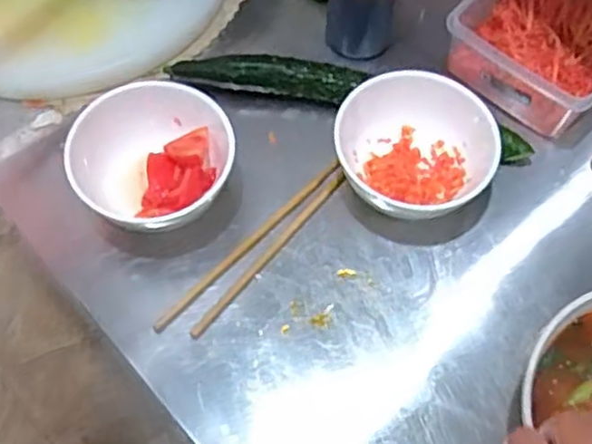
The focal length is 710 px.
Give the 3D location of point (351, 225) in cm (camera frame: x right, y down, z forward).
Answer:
(5.0, 0.3, 63.8)

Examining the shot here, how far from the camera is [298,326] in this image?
1.915 ft

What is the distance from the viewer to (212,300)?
0.593m

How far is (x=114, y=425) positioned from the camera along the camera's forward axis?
1.346 meters

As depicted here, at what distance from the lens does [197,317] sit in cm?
58.5

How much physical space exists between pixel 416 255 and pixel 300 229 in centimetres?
10.5

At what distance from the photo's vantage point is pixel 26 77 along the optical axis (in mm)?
680

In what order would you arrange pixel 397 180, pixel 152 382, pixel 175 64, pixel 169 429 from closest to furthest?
pixel 152 382 → pixel 397 180 → pixel 175 64 → pixel 169 429

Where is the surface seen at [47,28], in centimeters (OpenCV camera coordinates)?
(-24.9, -19.4, 70.6)

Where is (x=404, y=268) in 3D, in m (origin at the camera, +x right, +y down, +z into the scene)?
(0.095, 0.041, 0.621)

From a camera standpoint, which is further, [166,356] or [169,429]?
[169,429]

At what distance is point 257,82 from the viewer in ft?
2.220

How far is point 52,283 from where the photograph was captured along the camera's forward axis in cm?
145.1

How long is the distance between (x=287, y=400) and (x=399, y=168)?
0.752 feet

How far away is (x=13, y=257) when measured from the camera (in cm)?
149.6

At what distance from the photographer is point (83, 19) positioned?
27.92 inches

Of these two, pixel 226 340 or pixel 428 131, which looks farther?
pixel 428 131

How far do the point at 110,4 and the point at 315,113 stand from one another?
23.6 centimetres

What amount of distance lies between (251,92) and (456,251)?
24.9 centimetres

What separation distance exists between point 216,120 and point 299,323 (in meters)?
0.193

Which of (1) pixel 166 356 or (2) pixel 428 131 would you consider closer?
(1) pixel 166 356

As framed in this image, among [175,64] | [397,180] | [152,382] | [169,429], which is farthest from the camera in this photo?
[169,429]

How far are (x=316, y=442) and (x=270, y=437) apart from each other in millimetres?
37
